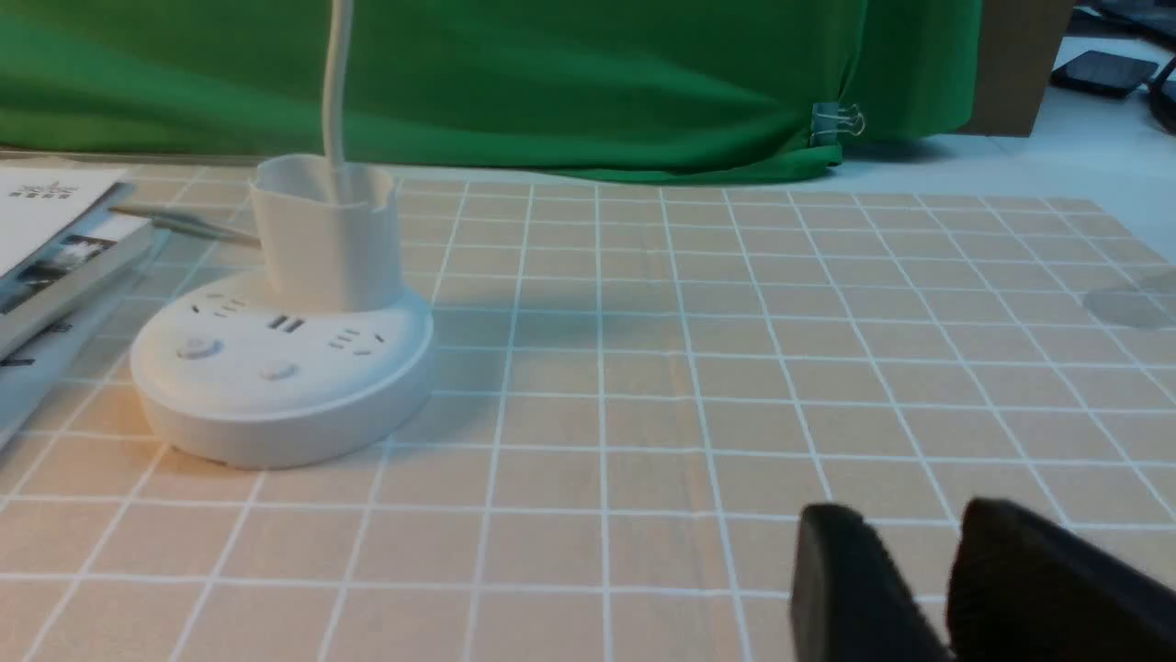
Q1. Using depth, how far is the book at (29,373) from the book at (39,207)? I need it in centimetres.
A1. roughly 11.4 cm

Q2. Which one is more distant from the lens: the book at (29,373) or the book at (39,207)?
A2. the book at (39,207)

